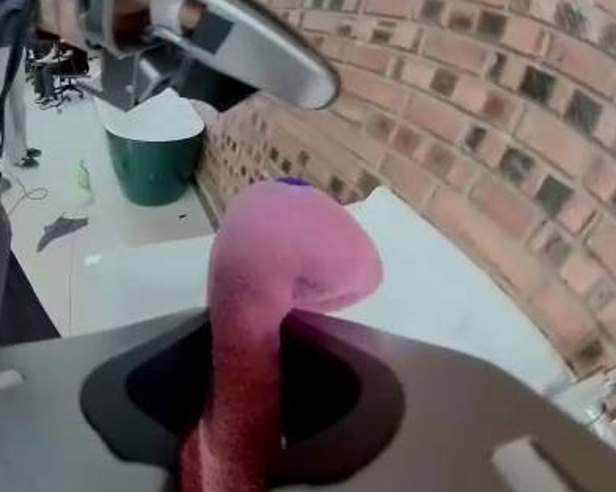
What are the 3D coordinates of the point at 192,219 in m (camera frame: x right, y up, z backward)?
(-0.683, 0.143, -1.299)

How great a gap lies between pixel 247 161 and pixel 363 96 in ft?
1.88

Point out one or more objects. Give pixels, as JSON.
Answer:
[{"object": "pink cloth", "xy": [264, 316]}]

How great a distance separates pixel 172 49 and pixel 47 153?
2262 mm

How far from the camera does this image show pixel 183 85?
12.7 cm

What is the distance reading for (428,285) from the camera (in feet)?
1.31

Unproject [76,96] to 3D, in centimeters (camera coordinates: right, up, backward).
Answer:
(-290.9, 181.9, -169.1)

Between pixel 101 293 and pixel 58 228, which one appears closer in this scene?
pixel 101 293

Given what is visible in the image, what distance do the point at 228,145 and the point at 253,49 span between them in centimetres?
104.0

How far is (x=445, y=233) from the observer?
1.428 feet

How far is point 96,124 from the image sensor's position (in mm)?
1487

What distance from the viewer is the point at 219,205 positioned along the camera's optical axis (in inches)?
47.72

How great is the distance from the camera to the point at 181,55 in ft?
0.34

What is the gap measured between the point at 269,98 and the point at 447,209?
2.057 ft

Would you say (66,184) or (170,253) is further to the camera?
(66,184)

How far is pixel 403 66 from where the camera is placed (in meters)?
0.38

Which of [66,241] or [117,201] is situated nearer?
[66,241]

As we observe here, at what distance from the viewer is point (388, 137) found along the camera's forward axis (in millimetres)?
457
